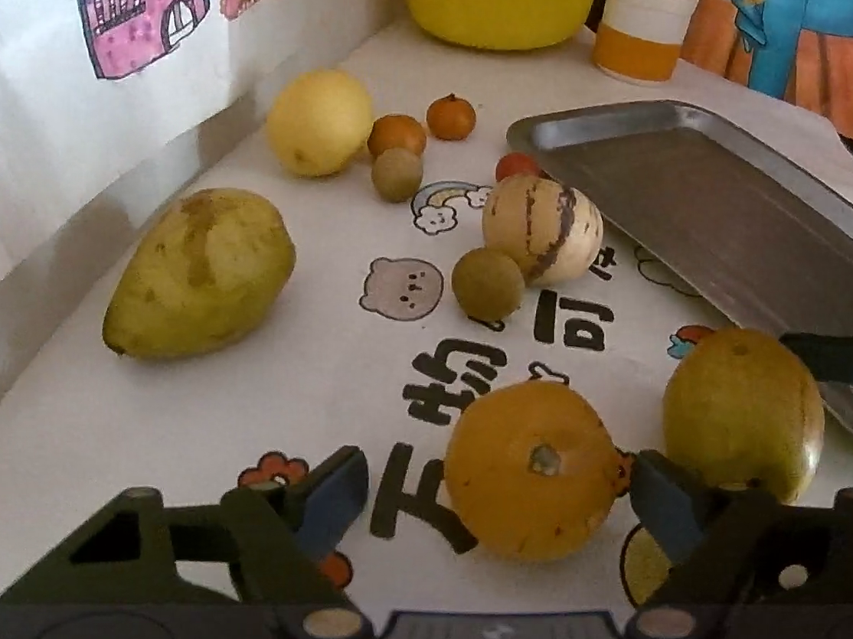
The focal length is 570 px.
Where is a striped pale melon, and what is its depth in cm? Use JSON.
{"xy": [534, 220], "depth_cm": 21.1}
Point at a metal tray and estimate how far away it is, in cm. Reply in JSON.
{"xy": [764, 241], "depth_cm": 30.4}
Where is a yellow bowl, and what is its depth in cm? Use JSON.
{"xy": [475, 2], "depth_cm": 40.3}
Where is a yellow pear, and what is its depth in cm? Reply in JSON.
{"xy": [203, 278], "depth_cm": 15.8}
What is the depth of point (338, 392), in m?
0.184
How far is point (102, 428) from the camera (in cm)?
15.2
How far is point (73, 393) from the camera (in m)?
0.158
